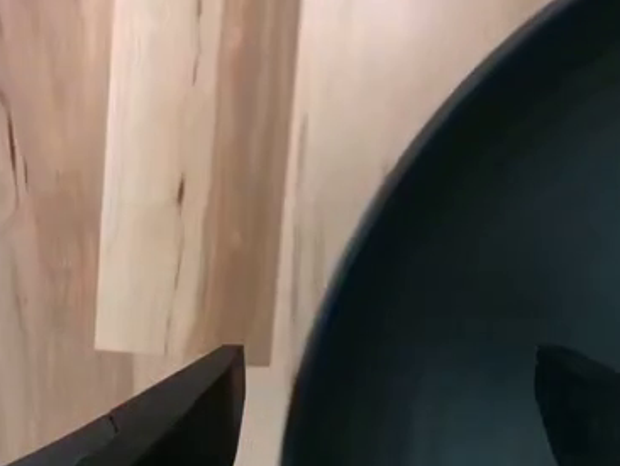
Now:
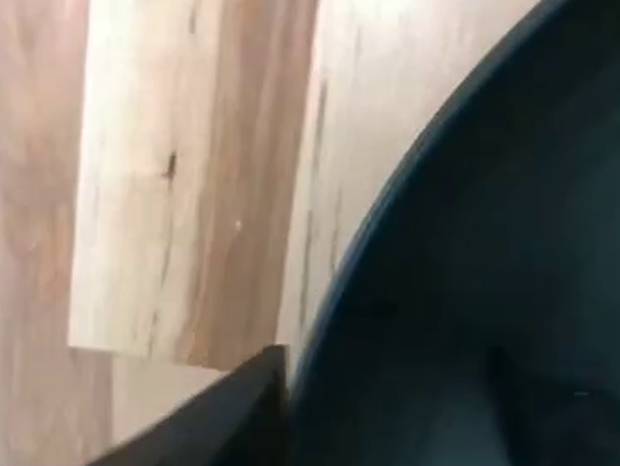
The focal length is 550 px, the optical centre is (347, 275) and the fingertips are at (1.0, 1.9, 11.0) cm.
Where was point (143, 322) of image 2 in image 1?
[159, 327]
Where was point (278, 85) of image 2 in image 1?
[267, 119]
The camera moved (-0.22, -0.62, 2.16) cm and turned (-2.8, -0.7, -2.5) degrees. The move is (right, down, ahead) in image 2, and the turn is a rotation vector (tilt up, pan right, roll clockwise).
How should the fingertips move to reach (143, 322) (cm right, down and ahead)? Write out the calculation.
In image 1: (159, 327)
Lens distortion: small
Corrected for the turn = (159, 327) rotated by (2.8, 0.7, 2.5) degrees = (166, 292)
Parallax in y = 292 - 322 = -30 px
Pixels from centre = 292 - 275 = 17 px
Depth = (focal length * move down - pixels from centre * move ahead) / parallax = (550 * (-0.62) - 17 * 2.16) / (-30) = (-341 - 36.72) / (-30) = -377.72 / (-30) = 12.6 cm
Right of the camera = (x - centre x) * depth / focal length = (143 - 347) * 12.6 / 550 = -4.7 cm
Down from the camera = (y - centre y) * depth / focal length = (322 - 275) * 12.6 / 550 = 1.1 cm
From the fingertips = (right, down, depth) - fingertips = (-4.7, 1.1, 12.6) - (1.0, 1.9, 11.0) = (-5.7, -0.8, 1.6) cm
Is that point where the fingertips would close? no
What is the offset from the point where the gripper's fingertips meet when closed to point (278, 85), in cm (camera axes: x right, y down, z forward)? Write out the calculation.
In image 1: (267, 119)
Lens distortion: small
Corrected for the turn = (267, 119) rotated by (2.8, 0.7, 2.5) degrees = (280, 87)
Parallax in x = 280 - 278 = 2 px, too small to triangulate
Depth by eye ≈ 10.9 cm
Right of the camera = (x - centre x) * depth / focal length = (278 - 347) * 10.9 / 550 = -1.4 cm
Down from the camera = (y - centre y) * depth / focal length = (85 - 275) * 10.9 / 550 = -3.8 cm
From the fingertips = (right, down, depth) - fingertips = (-1.4, -3.8, 10.9) - (1.0, 1.9, 11.0) = (-2.4, -5.7, -0.1) cm
Is that point where the fingertips would close? no
